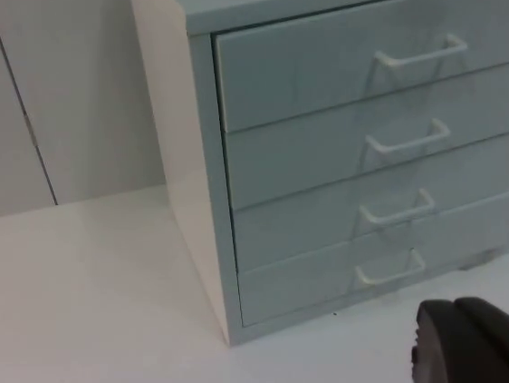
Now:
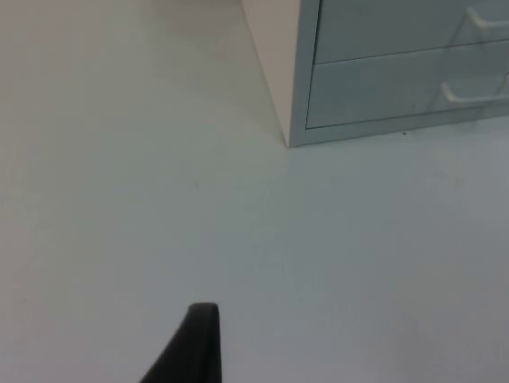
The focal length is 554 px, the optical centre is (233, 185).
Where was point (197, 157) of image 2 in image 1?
[143, 372]
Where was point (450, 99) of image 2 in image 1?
[365, 281]
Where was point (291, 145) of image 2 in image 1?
[231, 344]
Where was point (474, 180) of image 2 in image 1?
[404, 353]
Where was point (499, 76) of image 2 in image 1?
[404, 253]
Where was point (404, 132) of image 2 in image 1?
[334, 313]
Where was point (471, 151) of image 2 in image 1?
[397, 323]
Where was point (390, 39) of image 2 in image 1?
[300, 242]
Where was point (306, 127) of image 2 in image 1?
[243, 325]
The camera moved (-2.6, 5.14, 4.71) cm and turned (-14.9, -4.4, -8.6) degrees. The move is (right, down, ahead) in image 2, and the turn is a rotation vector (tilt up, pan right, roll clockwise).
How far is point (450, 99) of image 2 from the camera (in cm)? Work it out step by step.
Match in image 1: (365, 281)
Lens distortion: small
With the camera's turn undone = (365, 281) rotated by (14.9, 4.4, 8.6) degrees = (403, 159)
Disparity in y = 159 - 99 = 60 px
Pixels from centre = 159 - 185 = -26 px
Depth = (focal length × move down - pixels from centre × move ahead) / disparity = (554 × 5.14 - (-26) × 4.71) / 60 = (2847.56 - (-122.46)) / 60 = 2970.02 / 60 = 49.5 cm
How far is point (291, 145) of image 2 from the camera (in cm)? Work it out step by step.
Match in image 1: (231, 344)
Lens distortion: small
With the camera's turn undone = (231, 344) rotated by (14.9, 4.4, 8.6) degrees = (261, 197)
Disparity in y = 197 - 145 = 52 px
Pixels from centre = 197 - 185 = 12 px
Depth = (focal length × move down - pixels from centre × move ahead) / disparity = (554 × 5.14 - 12 × 4.71) / 52 = (2847.56 - 56.52) / 52 = 2791.04 / 52 = 53.7 cm
